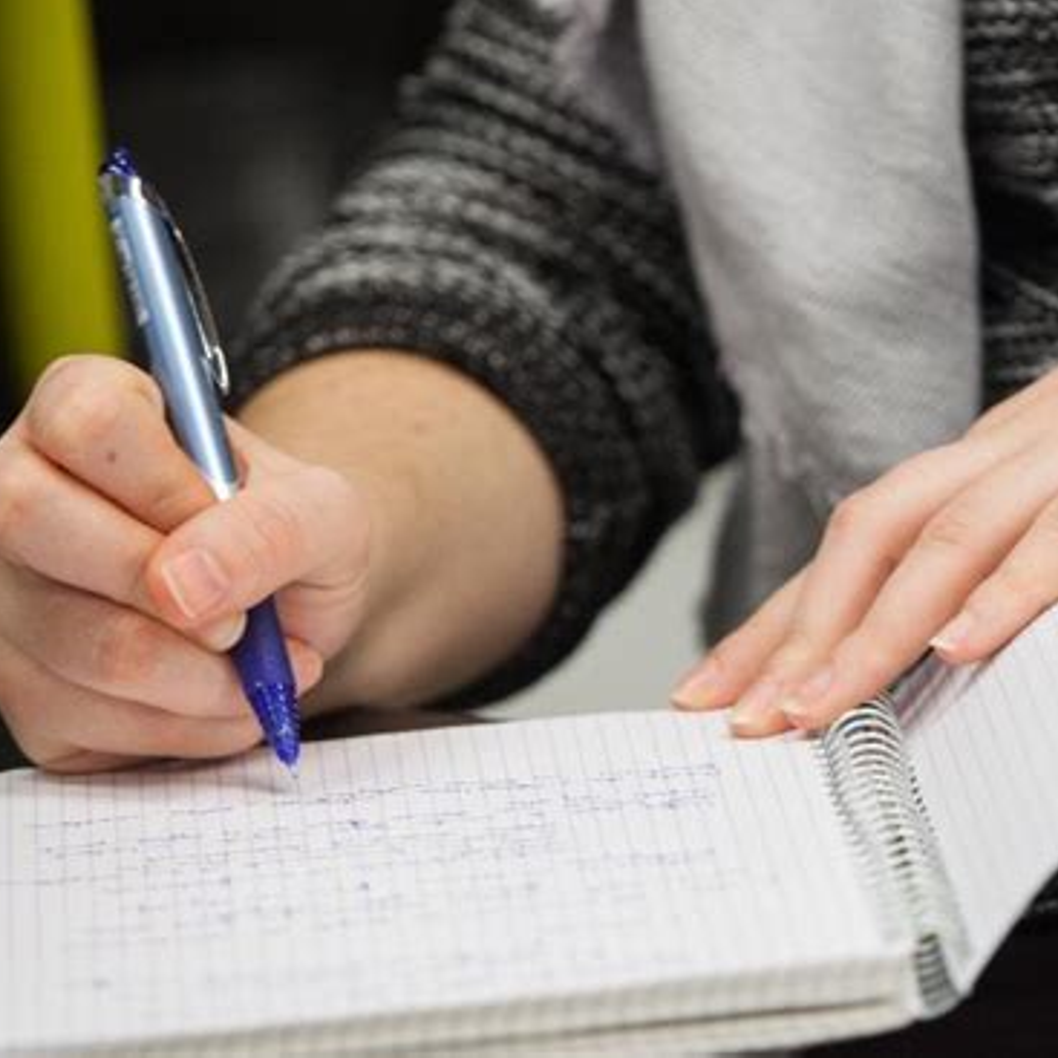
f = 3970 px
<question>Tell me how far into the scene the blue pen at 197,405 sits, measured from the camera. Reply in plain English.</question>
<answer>The image puts the blue pen at 197,405 at a depth of 31.5 inches.</answer>
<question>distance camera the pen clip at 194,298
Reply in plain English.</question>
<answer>In camera coordinates, the pen clip at 194,298 has a depth of 32.4 inches.</answer>
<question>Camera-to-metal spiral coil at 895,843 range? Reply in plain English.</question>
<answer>From the lens, the metal spiral coil at 895,843 is about 29.6 inches away.</answer>
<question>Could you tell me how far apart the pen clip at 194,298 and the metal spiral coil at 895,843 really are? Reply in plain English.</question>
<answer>The actual distance between the pen clip at 194,298 and the metal spiral coil at 895,843 is close to 7.5 inches.</answer>
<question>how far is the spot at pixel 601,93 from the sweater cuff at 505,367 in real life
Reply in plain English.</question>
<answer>From the sweater cuff at 505,367 to the spot at pixel 601,93 it is 3.2 inches.</answer>
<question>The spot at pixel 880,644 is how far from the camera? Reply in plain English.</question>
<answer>The image puts the spot at pixel 880,644 at a depth of 31.4 inches.</answer>
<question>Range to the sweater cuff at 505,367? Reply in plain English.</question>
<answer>The estimated depth of the sweater cuff at 505,367 from the camera is 38.3 inches.</answer>
